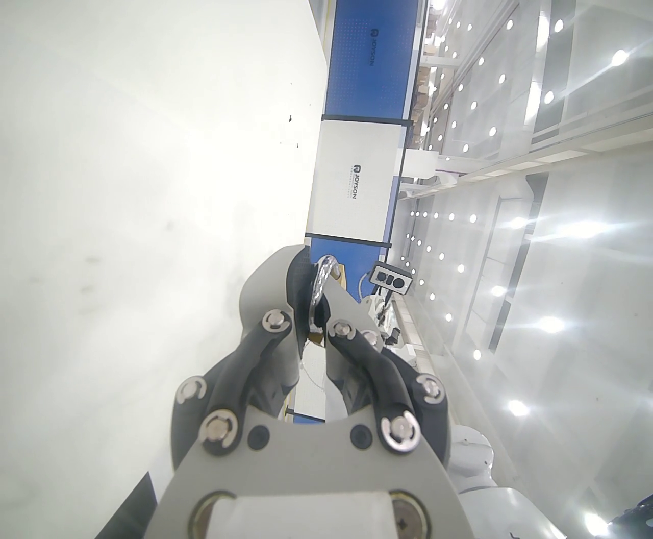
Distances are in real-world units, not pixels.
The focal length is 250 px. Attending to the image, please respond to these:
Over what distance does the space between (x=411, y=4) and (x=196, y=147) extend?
370.3cm

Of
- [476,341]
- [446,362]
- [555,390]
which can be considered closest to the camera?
[555,390]

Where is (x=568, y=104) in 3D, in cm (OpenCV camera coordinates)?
(364.9, -238.3, 317.0)

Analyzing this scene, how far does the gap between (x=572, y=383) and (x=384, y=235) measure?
3620 mm

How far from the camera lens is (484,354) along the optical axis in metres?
4.798

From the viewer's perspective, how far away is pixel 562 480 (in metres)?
3.158

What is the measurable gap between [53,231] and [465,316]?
20.695ft

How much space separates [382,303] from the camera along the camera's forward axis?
1.416 feet

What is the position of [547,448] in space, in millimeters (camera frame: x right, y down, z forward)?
(3638, 2852, 3493)

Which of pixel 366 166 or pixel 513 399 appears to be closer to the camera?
pixel 366 166

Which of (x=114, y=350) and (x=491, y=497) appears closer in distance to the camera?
(x=114, y=350)

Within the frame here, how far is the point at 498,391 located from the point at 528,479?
1433mm

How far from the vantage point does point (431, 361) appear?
591.8cm

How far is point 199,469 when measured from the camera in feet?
0.176

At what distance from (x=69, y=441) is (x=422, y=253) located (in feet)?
23.048

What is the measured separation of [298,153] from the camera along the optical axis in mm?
514

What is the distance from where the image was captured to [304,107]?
0.488m

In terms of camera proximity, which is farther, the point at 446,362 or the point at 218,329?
the point at 446,362

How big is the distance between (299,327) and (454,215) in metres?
6.674

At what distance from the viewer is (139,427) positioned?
0.644ft

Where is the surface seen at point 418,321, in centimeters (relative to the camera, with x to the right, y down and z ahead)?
(271.2, 140.4, 650.4)

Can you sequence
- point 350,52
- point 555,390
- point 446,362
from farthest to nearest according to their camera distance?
point 446,362, point 555,390, point 350,52

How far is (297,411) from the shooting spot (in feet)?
12.586
